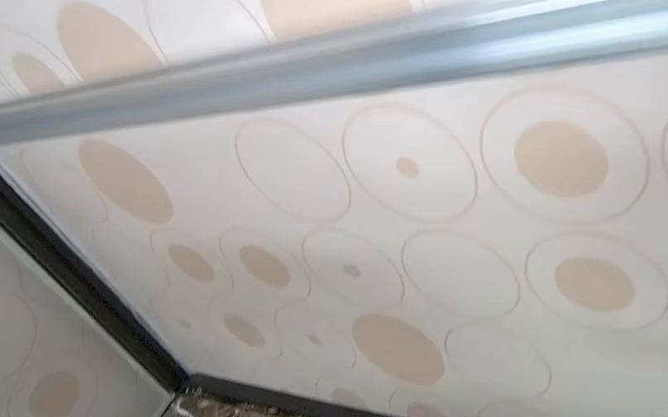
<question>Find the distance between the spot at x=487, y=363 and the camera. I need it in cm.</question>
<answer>52 centimeters</answer>
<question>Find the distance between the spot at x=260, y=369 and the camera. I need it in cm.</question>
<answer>78 centimeters</answer>
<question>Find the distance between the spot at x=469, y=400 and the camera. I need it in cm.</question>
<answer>58 centimeters</answer>
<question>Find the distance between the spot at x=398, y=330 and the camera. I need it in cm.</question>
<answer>56 centimeters</answer>
